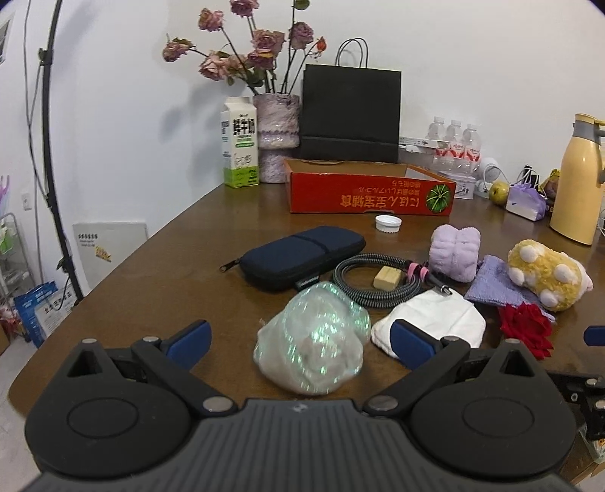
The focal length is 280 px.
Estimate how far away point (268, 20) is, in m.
0.62
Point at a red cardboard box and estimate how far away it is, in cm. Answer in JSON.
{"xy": [345, 187], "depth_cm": 46.9}
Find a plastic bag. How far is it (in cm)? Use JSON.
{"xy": [309, 349], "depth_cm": 13.2}
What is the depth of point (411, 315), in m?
0.21
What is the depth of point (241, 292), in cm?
26.4
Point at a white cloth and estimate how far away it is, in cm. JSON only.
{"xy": [439, 315], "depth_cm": 21.2}
